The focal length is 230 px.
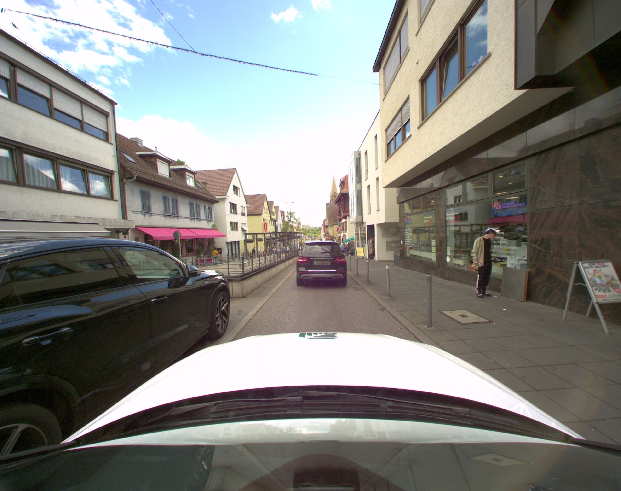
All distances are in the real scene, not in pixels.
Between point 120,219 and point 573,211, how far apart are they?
19.9m

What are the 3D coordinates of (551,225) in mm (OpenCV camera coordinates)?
(4650, -353, 4569)

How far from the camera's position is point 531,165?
16.2 feet

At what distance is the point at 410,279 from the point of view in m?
8.93

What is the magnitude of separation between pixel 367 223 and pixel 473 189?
11.7 m

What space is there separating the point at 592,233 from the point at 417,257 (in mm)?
7257

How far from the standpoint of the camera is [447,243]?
8.43 metres

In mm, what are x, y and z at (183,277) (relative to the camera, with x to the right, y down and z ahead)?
(-1758, 434, 3115)

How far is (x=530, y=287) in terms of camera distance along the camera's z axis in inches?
202

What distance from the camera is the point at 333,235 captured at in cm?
6982

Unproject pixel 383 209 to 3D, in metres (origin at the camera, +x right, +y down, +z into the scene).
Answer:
(4.74, -2.35, 16.11)

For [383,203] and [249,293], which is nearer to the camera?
[249,293]

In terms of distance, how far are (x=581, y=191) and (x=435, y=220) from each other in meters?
4.93

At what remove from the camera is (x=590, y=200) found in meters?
3.88

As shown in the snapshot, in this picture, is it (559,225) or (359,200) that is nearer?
(559,225)

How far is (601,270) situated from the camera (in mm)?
3640

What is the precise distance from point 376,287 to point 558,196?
499 cm

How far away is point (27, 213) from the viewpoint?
9.99 meters

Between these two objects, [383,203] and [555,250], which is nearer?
[555,250]

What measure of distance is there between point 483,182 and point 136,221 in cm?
1943

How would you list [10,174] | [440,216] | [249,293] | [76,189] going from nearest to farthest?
[249,293] → [440,216] → [10,174] → [76,189]

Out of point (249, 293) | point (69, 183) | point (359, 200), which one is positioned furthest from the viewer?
point (359, 200)

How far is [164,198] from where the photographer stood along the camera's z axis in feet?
62.2
